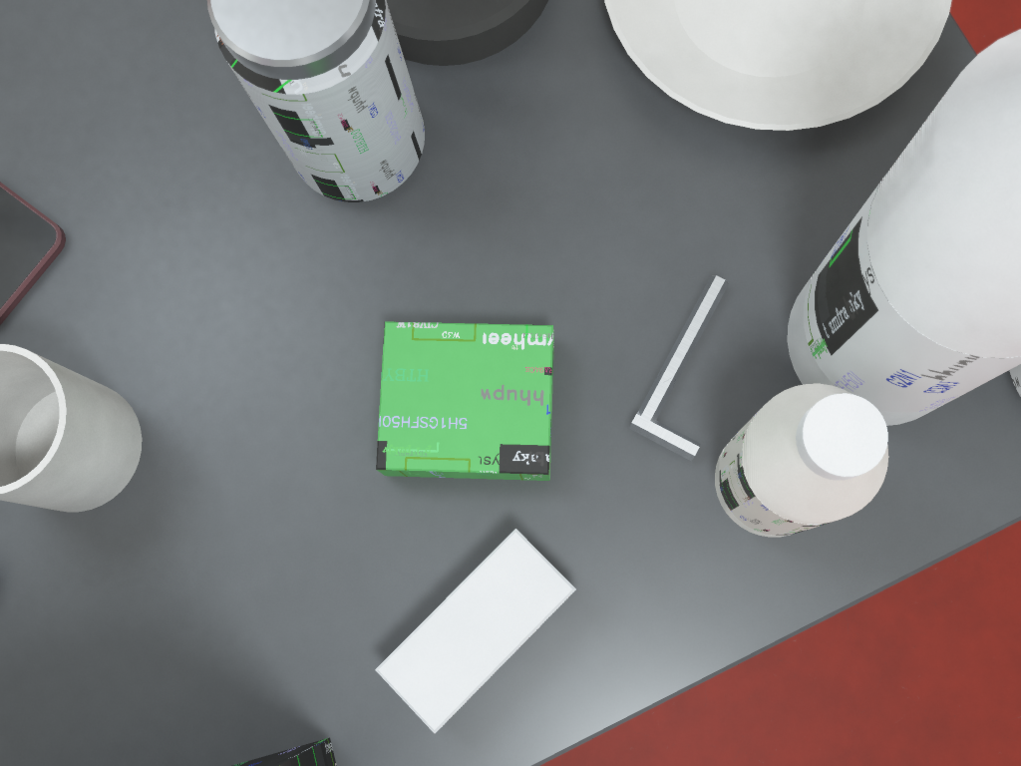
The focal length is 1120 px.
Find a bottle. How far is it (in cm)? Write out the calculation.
Location: (803, 461)
Edge pixels: (779, 394), (823, 524)
Size in pixels = √((823 - 779)² + (524 - 394)²) = 137 px
Actual size ≈ 5.3 cm
Distance from the camera = focal length · actual size / size in pixels = 1120 · 5.3 / 137 = 43.3 cm
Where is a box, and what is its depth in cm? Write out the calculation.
Location: (466, 401)
Edge pixels: (380, 398), (551, 403)
Size in pixels = √((551 - 380)² + (403 - 398)²) = 171 px
Actual size ≈ 8.2 cm
Distance from the camera = focal length · actual size / size in pixels = 1120 · 8.2 / 171 = 53.7 cm
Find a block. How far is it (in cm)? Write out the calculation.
Location: (475, 630)
Edge pixels: (405, 701), (546, 560)
Size in pixels = √((546 - 405)² + (701 - 560)²) = 199 px
Actual size ≈ 9.0 cm
Distance from the camera = focal length · actual size / size in pixels = 1120 · 9.0 / 199 = 50.7 cm
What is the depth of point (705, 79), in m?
0.577
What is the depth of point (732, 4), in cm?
59.2
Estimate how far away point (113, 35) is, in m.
0.613
